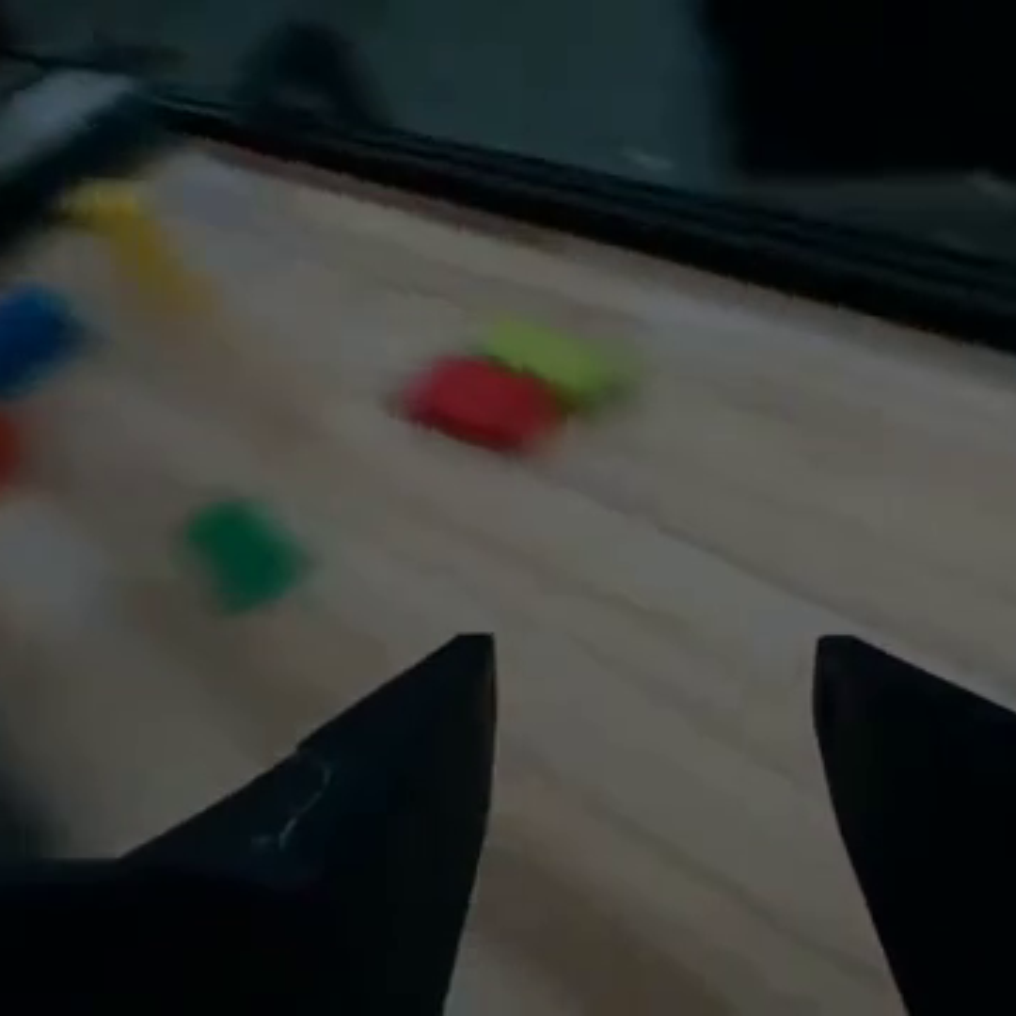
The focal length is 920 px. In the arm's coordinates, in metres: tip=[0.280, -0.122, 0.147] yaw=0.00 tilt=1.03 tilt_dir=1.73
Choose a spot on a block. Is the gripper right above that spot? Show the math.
Block: at (475, 399)
Spot straight below the gripper: (775, 956)
Offset right in the picture ≈ -0.094 m
Offset up in the picture ≈ 0.211 m
Picture right, in the arm's axes = (cos(yaw), sin(yaw)) = (cos(0.00), sin(0.00)) = (1.000, 0.000)
Picture up, in the arm's axes = (-sin(yaw), cos(yaw)) = (0.000, 1.000)
Move = offset right × picture right + offset up × picture up = -0.094 × (1.000, 0.000) + 0.211 × (0.000, 1.000) = (-0.094, 0.211) m
Goal = tip + move = (0.280, -0.122) + (-0.094, 0.211) = (0.186, 0.089) m
Distance to move = √((-0.094)² + 0.211²) = 0.231 m
Lined up (within 0.02 m)? 0.231 ≥ 0.02, so no
